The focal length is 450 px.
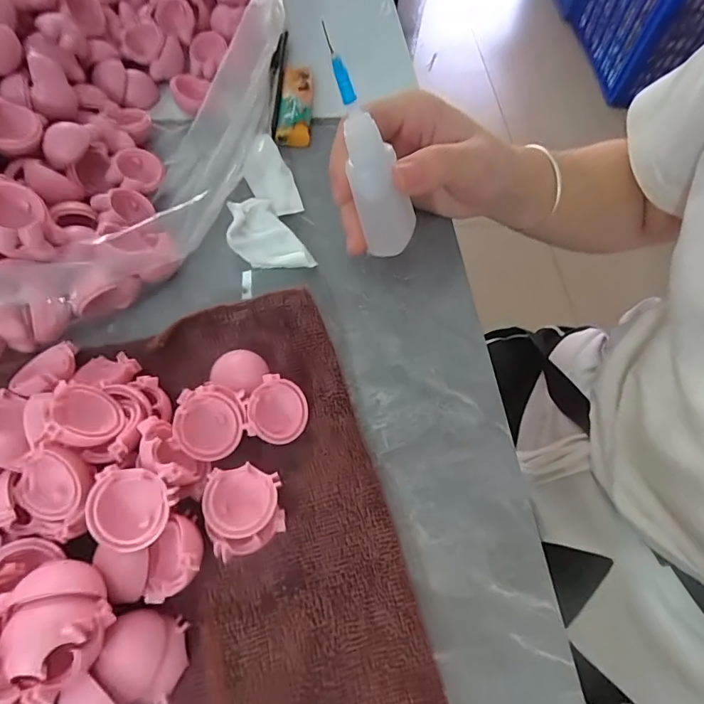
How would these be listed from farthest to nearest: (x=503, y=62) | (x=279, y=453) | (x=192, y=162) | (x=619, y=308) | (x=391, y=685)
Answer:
(x=503, y=62) → (x=619, y=308) → (x=192, y=162) → (x=279, y=453) → (x=391, y=685)

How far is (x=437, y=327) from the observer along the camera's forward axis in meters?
0.26

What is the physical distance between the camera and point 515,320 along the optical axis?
2.552 ft

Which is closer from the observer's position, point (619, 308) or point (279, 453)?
point (279, 453)

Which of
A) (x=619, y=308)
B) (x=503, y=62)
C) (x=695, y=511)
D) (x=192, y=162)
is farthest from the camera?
(x=503, y=62)

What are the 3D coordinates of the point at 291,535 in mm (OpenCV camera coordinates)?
(-26, 80, 197)

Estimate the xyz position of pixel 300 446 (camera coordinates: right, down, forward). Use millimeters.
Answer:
(-25, 45, 217)

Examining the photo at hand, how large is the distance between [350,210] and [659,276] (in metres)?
0.70

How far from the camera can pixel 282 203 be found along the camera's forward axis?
0.944 feet

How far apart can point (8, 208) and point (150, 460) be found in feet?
0.48

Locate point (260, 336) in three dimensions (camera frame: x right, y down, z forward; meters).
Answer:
(-0.048, -0.008, 0.239)

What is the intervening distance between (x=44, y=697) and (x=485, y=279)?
0.72 meters

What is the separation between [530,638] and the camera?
0.19 metres

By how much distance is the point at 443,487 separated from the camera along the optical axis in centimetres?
21.9

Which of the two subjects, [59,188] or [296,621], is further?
[59,188]

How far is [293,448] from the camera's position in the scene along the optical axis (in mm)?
216

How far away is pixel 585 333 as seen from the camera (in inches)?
17.45

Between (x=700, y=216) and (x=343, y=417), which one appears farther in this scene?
(x=700, y=216)

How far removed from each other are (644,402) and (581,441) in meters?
0.06

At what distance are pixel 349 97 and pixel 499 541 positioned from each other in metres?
0.21

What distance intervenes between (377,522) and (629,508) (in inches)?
7.48

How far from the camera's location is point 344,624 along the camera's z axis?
0.605 feet

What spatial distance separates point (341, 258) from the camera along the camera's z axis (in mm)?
281
